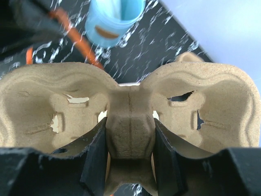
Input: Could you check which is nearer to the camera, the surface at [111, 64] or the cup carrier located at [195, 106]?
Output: The cup carrier located at [195, 106].
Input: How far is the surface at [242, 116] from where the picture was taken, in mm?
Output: 125mm.
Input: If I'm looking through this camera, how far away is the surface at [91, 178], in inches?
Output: 3.0in.
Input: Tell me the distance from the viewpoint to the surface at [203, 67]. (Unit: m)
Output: 0.113m.
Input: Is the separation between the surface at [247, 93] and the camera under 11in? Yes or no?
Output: Yes.
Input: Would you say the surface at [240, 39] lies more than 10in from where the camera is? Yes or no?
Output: Yes.
